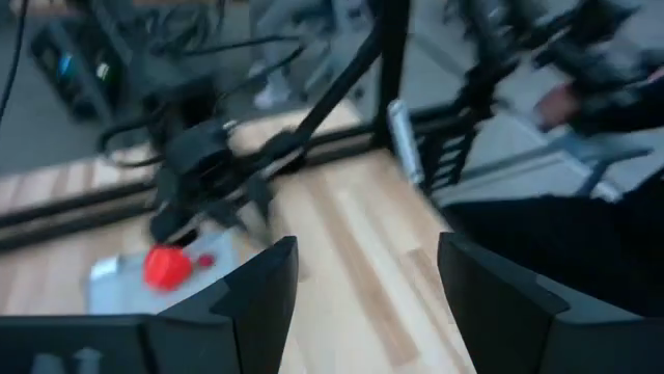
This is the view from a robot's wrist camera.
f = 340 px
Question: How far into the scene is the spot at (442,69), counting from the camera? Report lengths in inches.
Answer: 96.1 in

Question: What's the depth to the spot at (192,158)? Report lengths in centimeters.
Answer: 31.0 cm

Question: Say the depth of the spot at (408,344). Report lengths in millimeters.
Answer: 420 mm

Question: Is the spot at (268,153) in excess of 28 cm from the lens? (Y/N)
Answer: Y

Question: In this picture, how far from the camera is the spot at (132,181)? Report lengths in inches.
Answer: 23.6 in

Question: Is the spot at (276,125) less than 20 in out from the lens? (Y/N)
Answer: N

